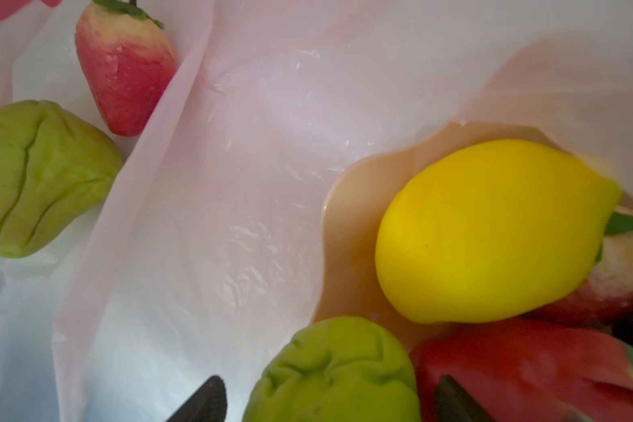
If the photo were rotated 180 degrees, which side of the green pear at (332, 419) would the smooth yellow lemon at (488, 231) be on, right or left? Left.
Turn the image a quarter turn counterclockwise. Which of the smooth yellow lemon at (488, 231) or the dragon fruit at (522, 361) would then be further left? The smooth yellow lemon.
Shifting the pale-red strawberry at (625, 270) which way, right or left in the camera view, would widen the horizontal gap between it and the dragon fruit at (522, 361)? Right.
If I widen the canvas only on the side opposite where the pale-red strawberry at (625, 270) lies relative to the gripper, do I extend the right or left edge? Left.
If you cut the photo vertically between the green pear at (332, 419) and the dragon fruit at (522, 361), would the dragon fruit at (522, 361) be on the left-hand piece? No.
